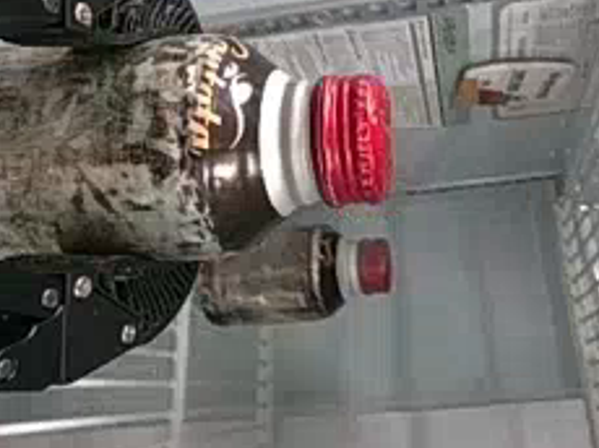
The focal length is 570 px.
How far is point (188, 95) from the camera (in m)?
0.133
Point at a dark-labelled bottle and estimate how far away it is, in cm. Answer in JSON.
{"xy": [147, 149], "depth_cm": 13.1}
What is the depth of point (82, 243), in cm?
14.4
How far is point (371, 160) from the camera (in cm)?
13.7
